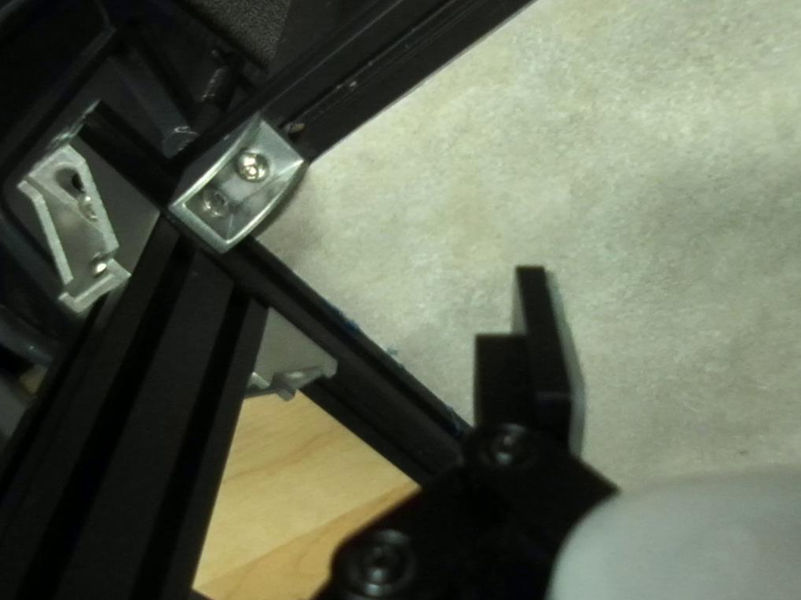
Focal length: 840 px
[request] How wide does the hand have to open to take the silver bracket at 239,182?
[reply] about 2.3 centimeters
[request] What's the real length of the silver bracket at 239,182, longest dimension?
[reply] about 3.4 centimeters
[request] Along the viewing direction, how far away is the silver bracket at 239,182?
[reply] about 22.6 centimeters
